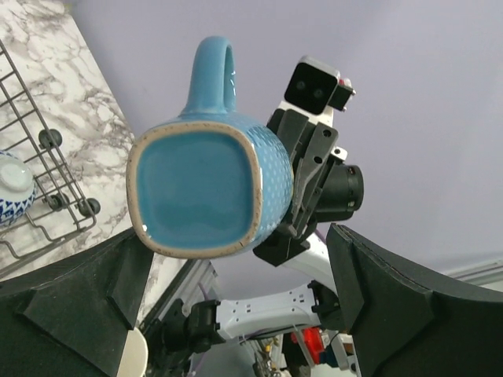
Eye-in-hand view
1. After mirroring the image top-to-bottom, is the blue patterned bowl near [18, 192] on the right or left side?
Left.
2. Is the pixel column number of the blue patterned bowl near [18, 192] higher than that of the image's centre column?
No.
